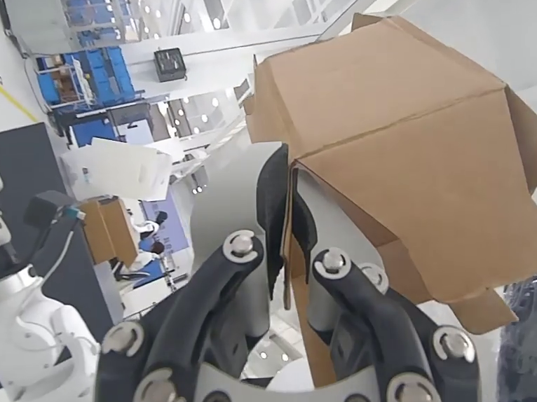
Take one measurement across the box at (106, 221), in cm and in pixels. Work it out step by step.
True span ≈ 22.3 cm
Edges: (99, 199), (119, 261)
Span in the image = √((119 − 99)² + (261 − 199)²) = 65 px
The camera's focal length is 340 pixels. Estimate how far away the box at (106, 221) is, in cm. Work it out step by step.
Distance from the camera = focal length × true span ÷ span in the image = 340 × 22.3 ÷ 65 = 116.6 cm
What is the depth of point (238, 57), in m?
7.93
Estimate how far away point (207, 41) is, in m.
7.45
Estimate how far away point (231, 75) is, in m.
8.06
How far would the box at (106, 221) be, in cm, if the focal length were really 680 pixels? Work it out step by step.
Distance from the camera = focal length × true span ÷ span in the image = 680 × 22.3 ÷ 65 = 233.3 cm
